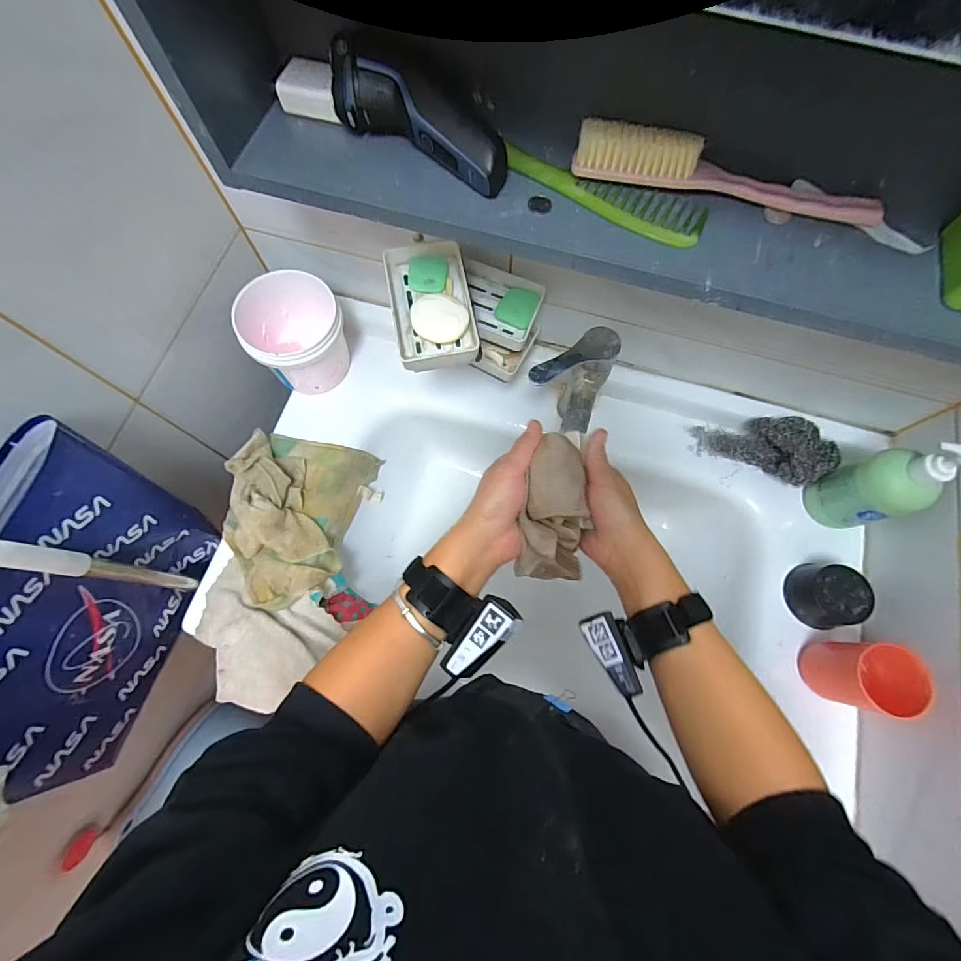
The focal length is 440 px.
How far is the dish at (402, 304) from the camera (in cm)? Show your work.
Edge pixels: (420, 242), (443, 367)
Real size across the line of sight ≈ 12.9 cm
Size in pixels = √((443 − 420)² + (367 − 242)²) = 127 px
Depth = focal length × real size / size in pixels = 440 × 12.9 / 127 = 44.7 cm
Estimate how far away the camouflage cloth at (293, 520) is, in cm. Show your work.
Edge pixels: (277, 434), (277, 611)
Real size across the line of sight ≈ 23.5 cm
Size in pixels = 611 − 434 = 177 px
Depth = focal length × real size / size in pixels = 440 × 23.5 / 177 = 58.4 cm
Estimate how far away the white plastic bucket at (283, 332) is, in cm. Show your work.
Edge pixels: (292, 269), (292, 390)
Real size across the line of sight ≈ 16.4 cm
Size in pixels = 390 − 269 = 121 px
Depth = focal length × real size / size in pixels = 440 × 16.4 / 121 = 59.6 cm
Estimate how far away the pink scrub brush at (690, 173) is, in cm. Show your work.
Edge pixels: (571, 166), (929, 248)
Real size across the line of sight ≈ 27.3 cm
Size in pixels = √((929 − 571)² + (248 − 166)²) = 367 px
Depth = focal length × real size / size in pixels = 440 × 27.3 / 367 = 32.7 cm
